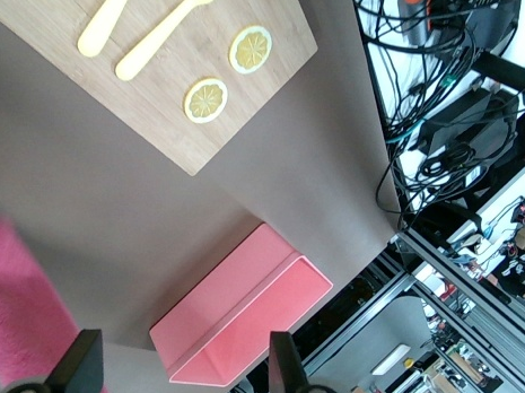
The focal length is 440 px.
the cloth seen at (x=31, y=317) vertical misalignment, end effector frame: 3.4 in down
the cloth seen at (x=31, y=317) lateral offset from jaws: 6.5 in to the left
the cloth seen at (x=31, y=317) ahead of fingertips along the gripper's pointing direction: 9.6 in
